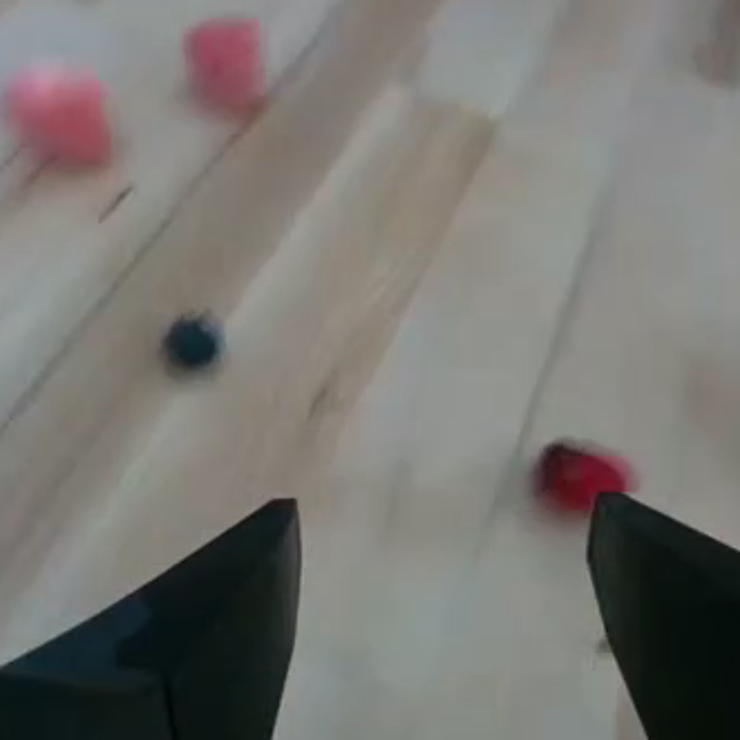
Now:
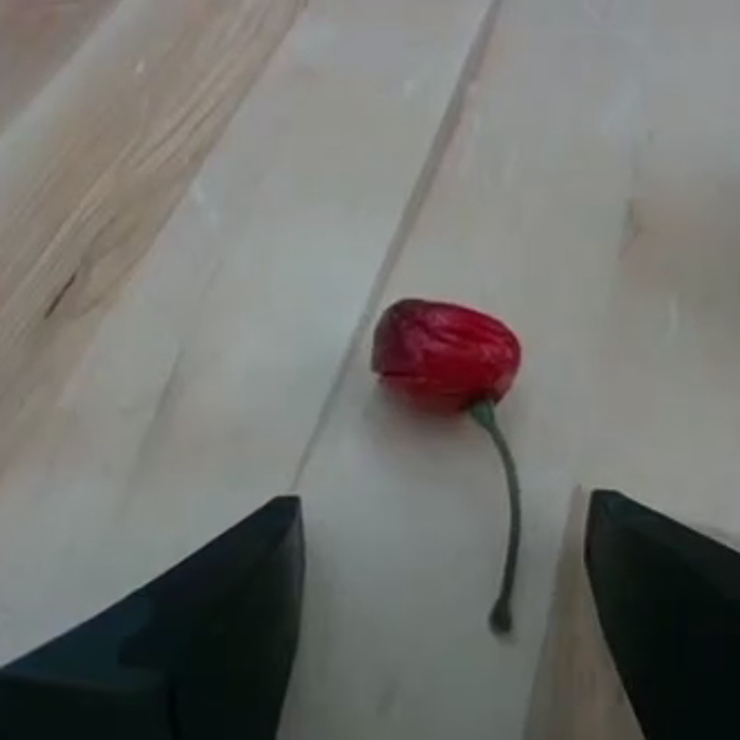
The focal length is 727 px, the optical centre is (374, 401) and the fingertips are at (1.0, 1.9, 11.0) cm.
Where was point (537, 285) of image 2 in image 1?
[631, 425]
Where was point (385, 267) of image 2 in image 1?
[531, 403]
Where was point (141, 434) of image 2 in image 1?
[380, 509]
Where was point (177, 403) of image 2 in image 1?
[402, 486]
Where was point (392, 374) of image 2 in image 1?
[547, 489]
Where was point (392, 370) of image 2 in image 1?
[547, 487]
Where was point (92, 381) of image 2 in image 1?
[347, 462]
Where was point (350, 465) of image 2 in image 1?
[511, 548]
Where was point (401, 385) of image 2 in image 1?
[551, 497]
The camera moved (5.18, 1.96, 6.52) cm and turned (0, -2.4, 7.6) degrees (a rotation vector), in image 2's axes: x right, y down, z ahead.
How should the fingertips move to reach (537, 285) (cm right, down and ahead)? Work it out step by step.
Same point in image 1: (631, 425)
Lens distortion: small
With the camera's turn undone = (631, 425) rotated by (0, 2.4, -7.6) degrees = (667, 389)
Parallax in x = 667 − 537 = 130 px
Pixels from centre = 667 − 374 = 293 px
Depth = (focal length × move right − pixels from centre × move ahead) ÷ parallax = (727 × 5.18 − 293 × 6.52) ÷ 130 = (3765.86 − 1910.36) ÷ 130 = 1855.5 ÷ 130 = 14.3 cm
Right of the camera = (x − centre x) × depth ÷ focal length = (537 − 374) × 14.3 ÷ 727 = 3.2 cm
Down from the camera = (y − centre y) × depth ÷ focal length = (285 − 401) × 14.3 ÷ 727 = -2.3 cm
Offset = (right, down, depth) − fingertips = (3.2, -2.3, 14.3) − (1.0, 1.9, 11.0) = (2.2, -4.2, 3.3) cm
If I closed now, would that point be between the fingertips? no
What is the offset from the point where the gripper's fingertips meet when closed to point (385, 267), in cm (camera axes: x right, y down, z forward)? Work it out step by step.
Same point in image 1: (531, 403)
Lens distortion: small
With the camera's turn undone = (531, 403) rotated by (0, 2.4, -7.6) degrees = (562, 380)
Parallax in x = 562 − 385 = 177 px
Pixels from centre = 562 − 374 = 188 px
Depth = (focal length × move right − pixels from centre × move ahead) ÷ parallax = (727 × 5.18 − 188 × 6.52) ÷ 177 = (3765.86 − 1225.76) ÷ 177 = 2540.1 ÷ 177 = 14.4 cm
Right of the camera = (x − centre x) × depth ÷ focal length = (385 − 374) × 14.4 ÷ 727 = 0.2 cm
Down from the camera = (y − centre y) × depth ÷ focal length = (267 − 401) × 14.4 ÷ 727 = -2.7 cm
Offset = (right, down, depth) − fingertips = (0.2, -2.7, 14.4) − (1.0, 1.9, 11.0) = (-0.8, -4.6, 3.4) cm
If I closed now, would that point be between the fingertips? no
